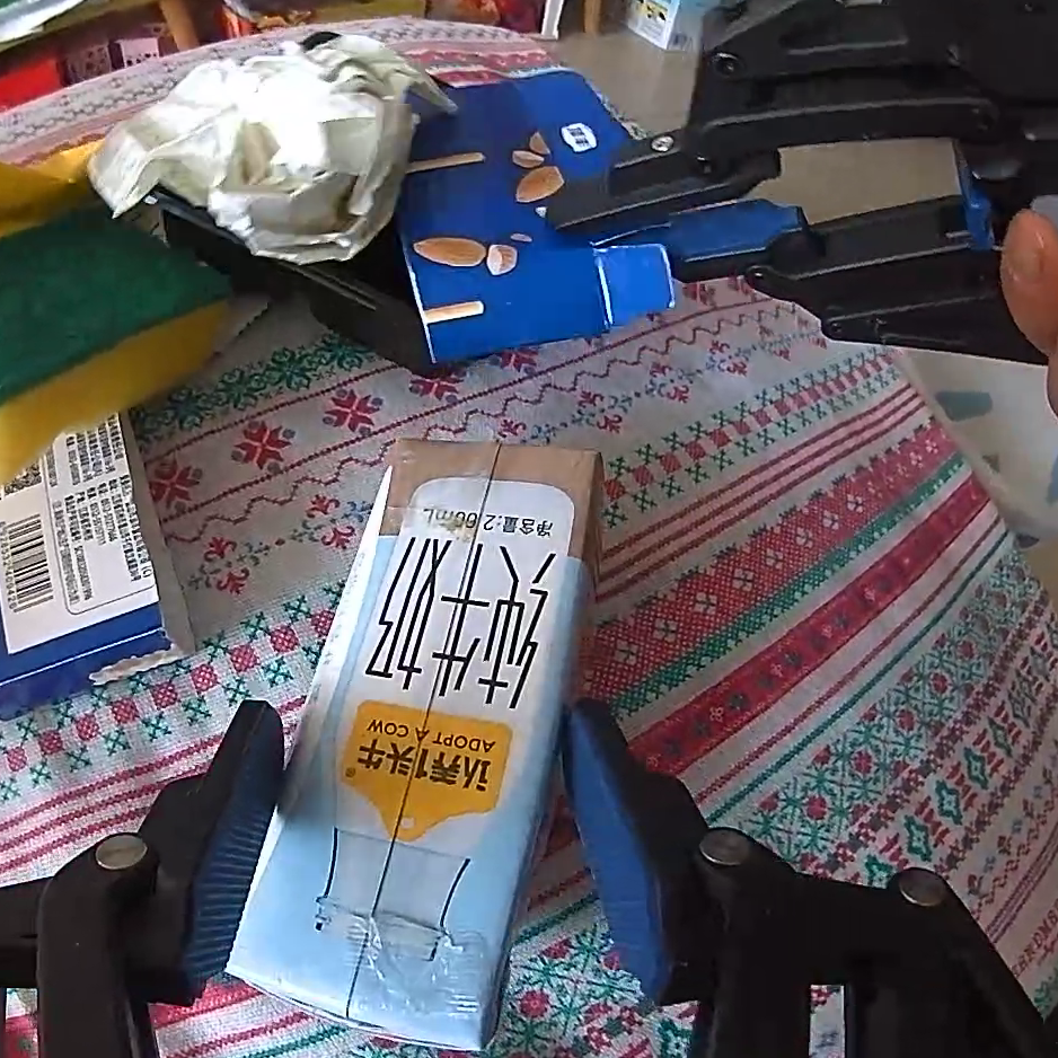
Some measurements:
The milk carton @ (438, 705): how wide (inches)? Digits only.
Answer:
1.8
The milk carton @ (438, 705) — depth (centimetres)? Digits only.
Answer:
11.9
